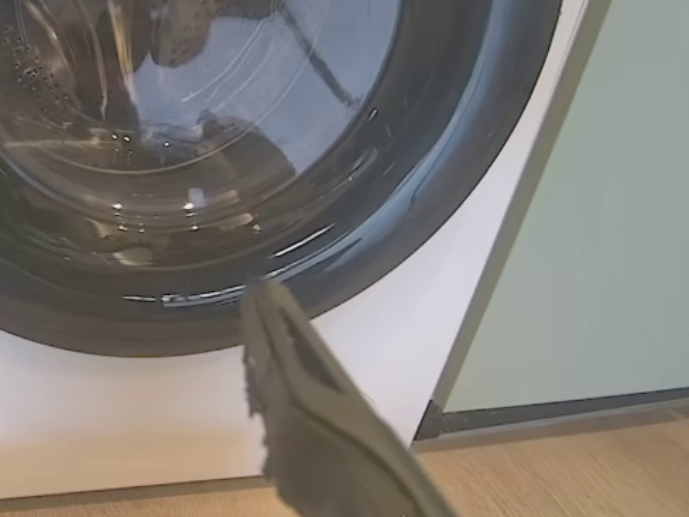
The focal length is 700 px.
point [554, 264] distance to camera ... 745 millimeters.
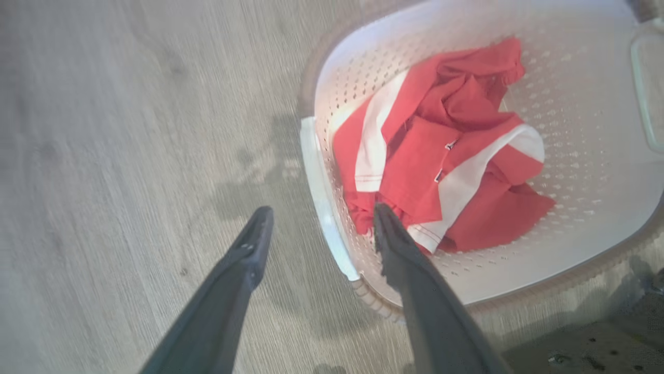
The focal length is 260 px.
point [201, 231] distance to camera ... 323 millimeters.
